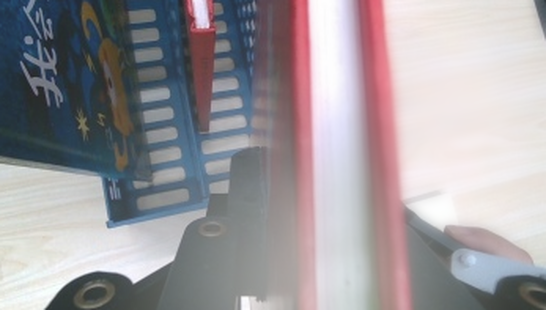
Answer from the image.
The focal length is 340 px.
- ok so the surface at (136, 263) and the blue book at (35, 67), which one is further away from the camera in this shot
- The surface at (136, 263).
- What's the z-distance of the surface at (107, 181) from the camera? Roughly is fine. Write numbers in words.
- Two hundred ninety-four millimetres.
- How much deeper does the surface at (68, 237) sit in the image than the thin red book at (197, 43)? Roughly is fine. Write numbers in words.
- One hundred eighty-two millimetres.
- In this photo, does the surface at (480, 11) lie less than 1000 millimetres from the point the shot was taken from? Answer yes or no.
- Yes.
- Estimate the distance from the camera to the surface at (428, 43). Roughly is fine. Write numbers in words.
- Four hundred eighty-eight millimetres.
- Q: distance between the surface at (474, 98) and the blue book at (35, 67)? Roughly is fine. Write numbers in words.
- Five hundred twenty-three millimetres.
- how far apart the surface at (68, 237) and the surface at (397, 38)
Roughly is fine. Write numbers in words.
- Four hundred seventy-five millimetres.
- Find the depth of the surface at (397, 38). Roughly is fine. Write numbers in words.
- Four hundred seventy-six millimetres.
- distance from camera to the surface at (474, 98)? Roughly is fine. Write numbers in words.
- Four hundred ninety-five millimetres.
